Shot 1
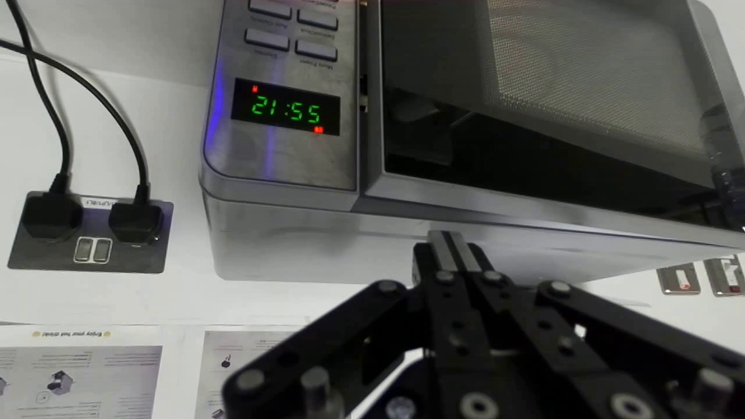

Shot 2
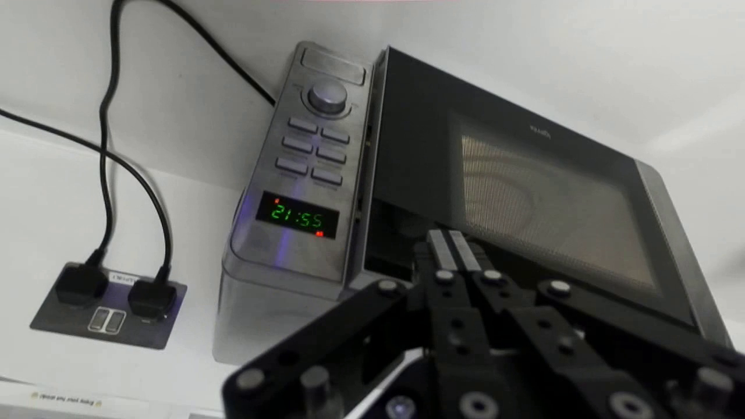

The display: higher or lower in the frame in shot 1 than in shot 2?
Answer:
higher
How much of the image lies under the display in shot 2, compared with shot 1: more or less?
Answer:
less
